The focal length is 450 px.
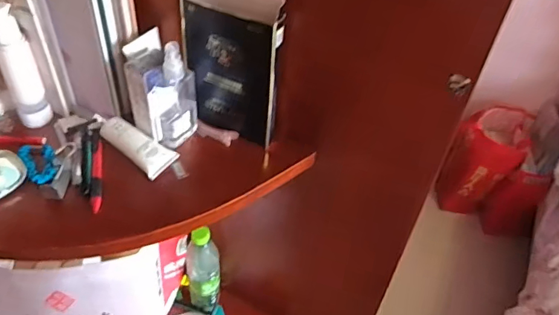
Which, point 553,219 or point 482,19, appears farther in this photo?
point 553,219

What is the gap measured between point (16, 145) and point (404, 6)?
0.49m

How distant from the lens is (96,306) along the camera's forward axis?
0.67 meters

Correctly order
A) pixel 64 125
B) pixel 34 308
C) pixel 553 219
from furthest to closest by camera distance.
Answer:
pixel 553 219 → pixel 34 308 → pixel 64 125

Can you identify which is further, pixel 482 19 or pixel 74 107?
pixel 74 107

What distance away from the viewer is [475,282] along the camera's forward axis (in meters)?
1.88

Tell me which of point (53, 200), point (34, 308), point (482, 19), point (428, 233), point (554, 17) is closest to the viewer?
point (482, 19)

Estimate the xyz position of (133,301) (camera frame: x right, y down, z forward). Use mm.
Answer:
(-226, 220, 690)

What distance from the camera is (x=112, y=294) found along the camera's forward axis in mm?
668

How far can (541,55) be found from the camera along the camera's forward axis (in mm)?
1725

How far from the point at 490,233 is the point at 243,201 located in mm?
1615

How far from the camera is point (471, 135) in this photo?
71.08 inches

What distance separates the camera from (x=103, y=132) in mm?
557

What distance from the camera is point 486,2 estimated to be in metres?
0.40

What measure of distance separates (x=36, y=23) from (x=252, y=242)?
59.6 cm

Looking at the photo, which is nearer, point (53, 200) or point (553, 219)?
point (53, 200)

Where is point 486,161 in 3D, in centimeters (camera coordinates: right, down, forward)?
(80.3, 1.1, 183.3)

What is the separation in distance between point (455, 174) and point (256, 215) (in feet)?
4.07

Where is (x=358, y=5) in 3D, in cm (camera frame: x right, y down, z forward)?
(8.0, -15.7, 46.1)

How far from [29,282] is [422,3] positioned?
62.3 centimetres

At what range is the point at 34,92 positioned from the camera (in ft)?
1.83

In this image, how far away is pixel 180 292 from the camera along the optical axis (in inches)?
37.27
